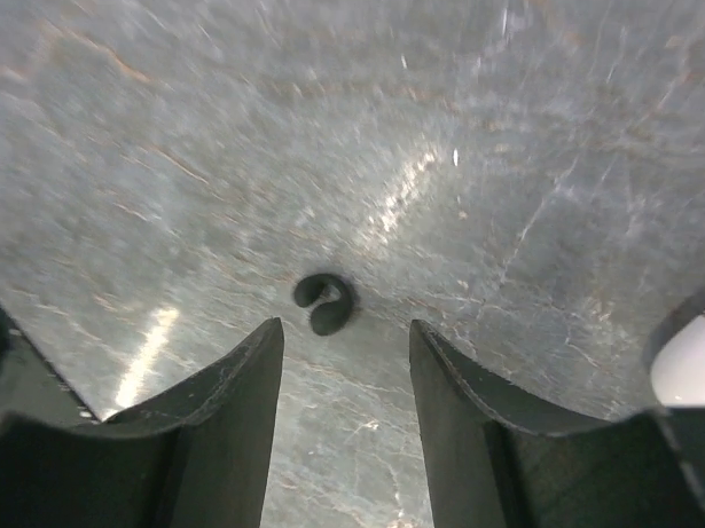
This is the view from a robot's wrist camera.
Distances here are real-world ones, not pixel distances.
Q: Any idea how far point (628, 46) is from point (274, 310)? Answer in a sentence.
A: distance from point (628, 46) to point (274, 310) is roughly 167 millimeters
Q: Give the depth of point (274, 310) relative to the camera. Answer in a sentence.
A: The z-distance from the camera to point (274, 310) is 206 millimeters.
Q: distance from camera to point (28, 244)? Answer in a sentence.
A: As far as I can tell, point (28, 244) is 273 millimeters from the camera.
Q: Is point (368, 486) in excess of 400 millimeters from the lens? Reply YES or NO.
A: NO.
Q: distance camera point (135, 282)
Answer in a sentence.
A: From the viewpoint of this photo, point (135, 282) is 239 millimeters away.
